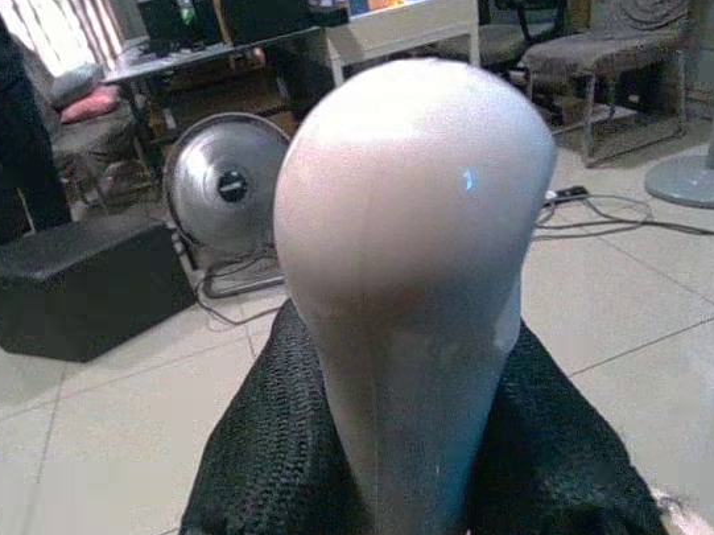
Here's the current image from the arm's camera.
Is the gap between the camera and the spot at pixel (544, 134) smaller than 5 inches? True or false?
True.
how far away is the spot at pixel (349, 0) from the camera in this shot
60.6 inches.
How far is the spot at pixel (277, 337) from me, looking through this camera?
3.0 inches.
